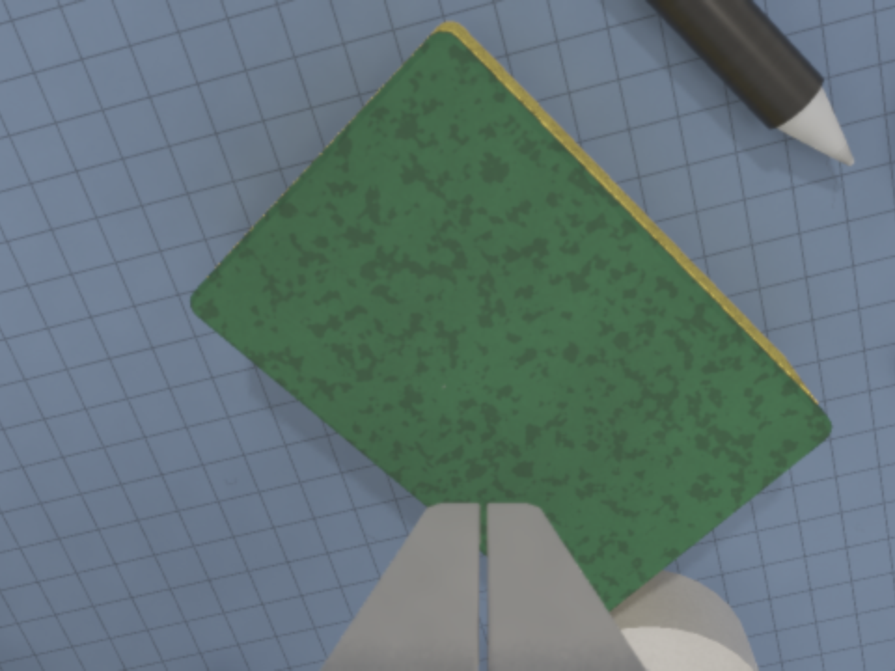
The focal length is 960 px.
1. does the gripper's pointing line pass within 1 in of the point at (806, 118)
Nope
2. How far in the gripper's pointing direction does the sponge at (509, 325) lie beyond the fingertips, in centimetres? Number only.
4.9
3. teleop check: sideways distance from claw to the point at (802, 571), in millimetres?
66 right
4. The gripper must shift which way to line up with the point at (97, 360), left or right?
left
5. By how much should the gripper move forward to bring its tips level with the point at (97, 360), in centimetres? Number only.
7.8
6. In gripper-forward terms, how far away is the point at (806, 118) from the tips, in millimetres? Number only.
66
